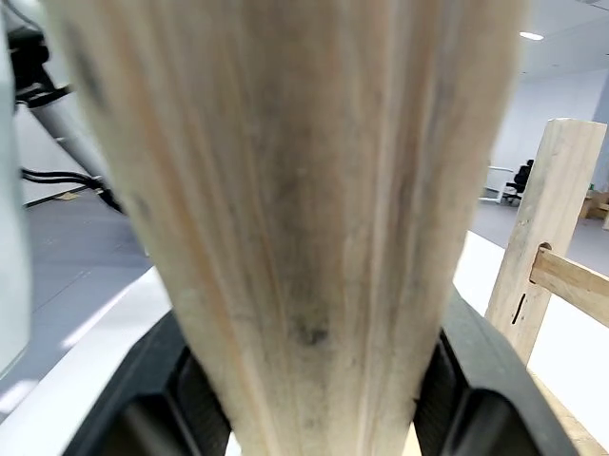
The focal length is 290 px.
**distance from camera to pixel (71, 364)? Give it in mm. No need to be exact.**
approximately 270 millimetres

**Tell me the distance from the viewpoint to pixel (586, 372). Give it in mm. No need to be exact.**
approximately 312 millimetres

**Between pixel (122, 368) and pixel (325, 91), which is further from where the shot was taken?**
pixel (122, 368)

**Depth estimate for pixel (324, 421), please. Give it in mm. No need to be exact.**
approximately 68 millimetres

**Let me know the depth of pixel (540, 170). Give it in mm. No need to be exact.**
approximately 170 millimetres

